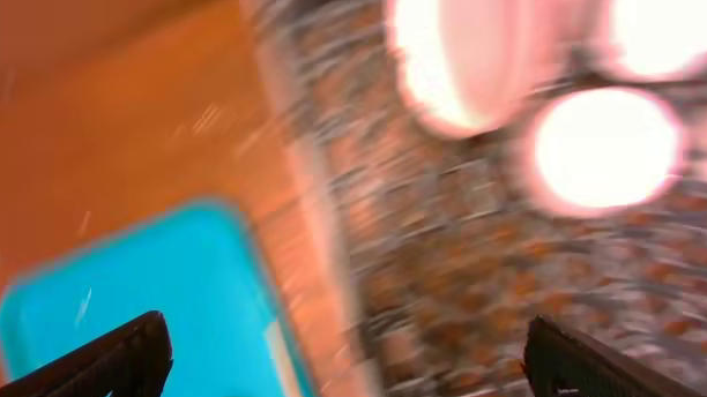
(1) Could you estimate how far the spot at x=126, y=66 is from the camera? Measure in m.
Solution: 0.426 meters
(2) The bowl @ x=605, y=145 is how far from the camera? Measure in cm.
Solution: 30.1 centimeters
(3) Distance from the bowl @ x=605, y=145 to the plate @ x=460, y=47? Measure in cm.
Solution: 14.3 centimeters
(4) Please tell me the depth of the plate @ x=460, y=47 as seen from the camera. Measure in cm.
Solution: 32.2 centimeters
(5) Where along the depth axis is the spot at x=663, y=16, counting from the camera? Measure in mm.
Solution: 311 millimeters
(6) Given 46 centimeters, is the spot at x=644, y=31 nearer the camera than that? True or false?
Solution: True
